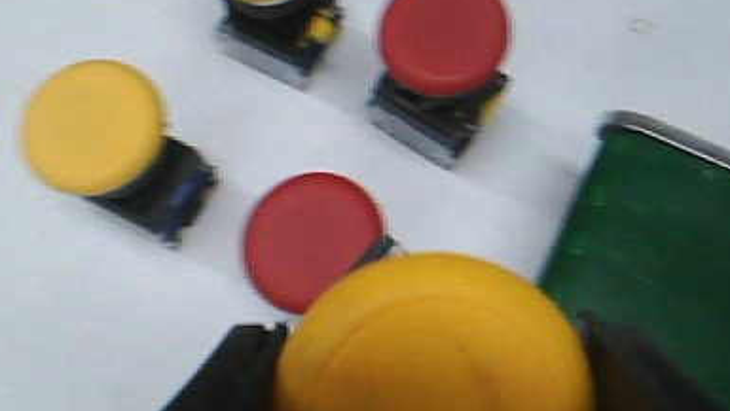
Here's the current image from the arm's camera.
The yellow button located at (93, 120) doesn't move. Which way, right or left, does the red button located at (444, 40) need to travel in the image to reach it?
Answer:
left
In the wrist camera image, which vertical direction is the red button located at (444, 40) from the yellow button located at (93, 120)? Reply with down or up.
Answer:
up
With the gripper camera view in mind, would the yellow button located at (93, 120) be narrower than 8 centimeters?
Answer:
yes
